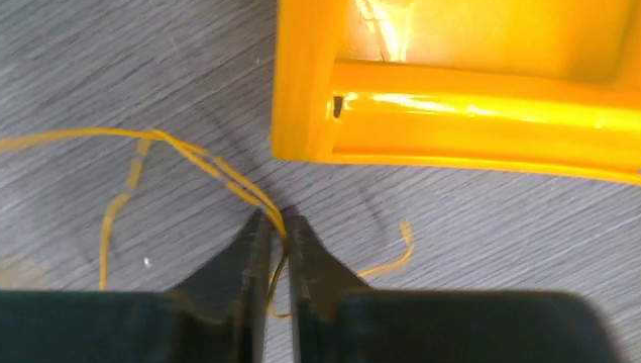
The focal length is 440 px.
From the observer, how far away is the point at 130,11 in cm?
12.6

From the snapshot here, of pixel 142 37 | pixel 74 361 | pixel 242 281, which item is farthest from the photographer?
pixel 142 37

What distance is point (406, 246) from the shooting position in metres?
0.161

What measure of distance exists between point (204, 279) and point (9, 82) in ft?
0.323

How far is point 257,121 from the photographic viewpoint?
0.141 m

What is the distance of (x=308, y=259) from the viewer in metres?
0.101

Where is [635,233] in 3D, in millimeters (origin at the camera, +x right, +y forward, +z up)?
(116, 170, -19)

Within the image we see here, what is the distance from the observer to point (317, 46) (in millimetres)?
73

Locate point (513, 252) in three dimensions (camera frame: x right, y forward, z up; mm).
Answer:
(71, 167, -26)

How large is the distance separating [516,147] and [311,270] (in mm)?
62

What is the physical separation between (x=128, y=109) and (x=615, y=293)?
192mm

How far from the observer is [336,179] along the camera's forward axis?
0.493 ft

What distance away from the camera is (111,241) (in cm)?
14.7

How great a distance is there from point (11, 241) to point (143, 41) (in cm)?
8.4

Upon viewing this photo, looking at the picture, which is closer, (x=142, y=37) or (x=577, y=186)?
(x=142, y=37)

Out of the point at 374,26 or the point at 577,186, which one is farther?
the point at 577,186

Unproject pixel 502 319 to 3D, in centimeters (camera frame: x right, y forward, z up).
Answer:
(1.4, 3.5, -1.1)

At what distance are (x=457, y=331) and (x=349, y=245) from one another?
0.125 m

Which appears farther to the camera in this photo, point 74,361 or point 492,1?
point 492,1

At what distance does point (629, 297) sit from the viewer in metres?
0.179

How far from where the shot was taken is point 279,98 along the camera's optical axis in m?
0.088

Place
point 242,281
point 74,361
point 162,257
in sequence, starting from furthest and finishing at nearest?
point 162,257, point 242,281, point 74,361

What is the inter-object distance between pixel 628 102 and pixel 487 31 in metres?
0.046
